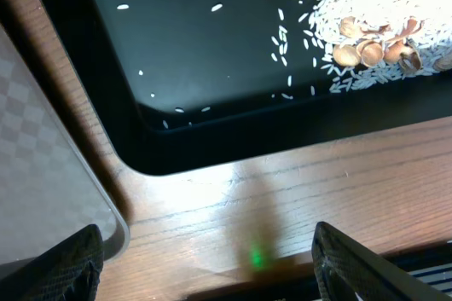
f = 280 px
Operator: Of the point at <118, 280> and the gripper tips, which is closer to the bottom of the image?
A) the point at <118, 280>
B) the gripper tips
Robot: A) the point at <118, 280>
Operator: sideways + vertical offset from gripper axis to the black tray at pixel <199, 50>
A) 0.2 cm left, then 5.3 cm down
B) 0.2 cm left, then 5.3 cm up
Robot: B) 0.2 cm left, then 5.3 cm up
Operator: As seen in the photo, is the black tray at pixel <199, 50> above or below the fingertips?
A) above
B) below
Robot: A) above
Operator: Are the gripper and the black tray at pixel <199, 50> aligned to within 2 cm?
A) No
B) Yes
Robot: A) No
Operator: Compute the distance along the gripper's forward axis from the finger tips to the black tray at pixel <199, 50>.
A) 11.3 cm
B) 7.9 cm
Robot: A) 11.3 cm
